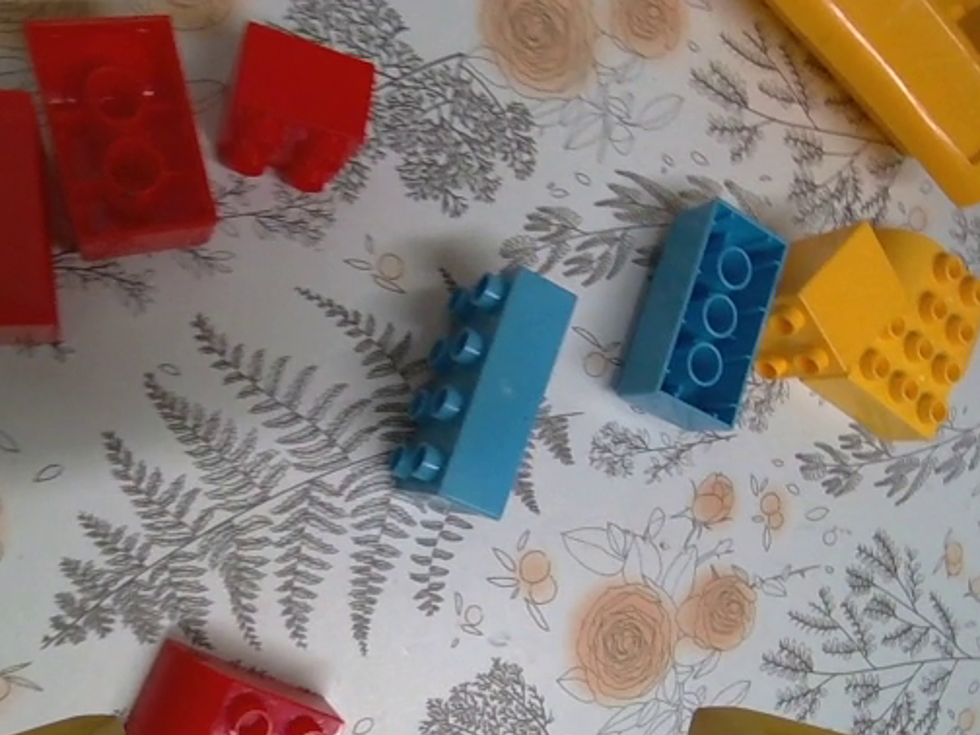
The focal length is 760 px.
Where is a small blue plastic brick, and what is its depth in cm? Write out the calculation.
Pixel: (718, 273)
Opposite edges: (671, 420), (736, 210)
Apparent size = √((736 − 671)² + (420 − 210)²) = 220 px
Real size ≈ 6.6 cm
Distance from the camera = focal length × real size ÷ apparent size = 760 × 6.6 ÷ 220 = 22.8 cm
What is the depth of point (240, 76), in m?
0.170
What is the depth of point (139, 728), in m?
0.188
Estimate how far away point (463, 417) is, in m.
0.191
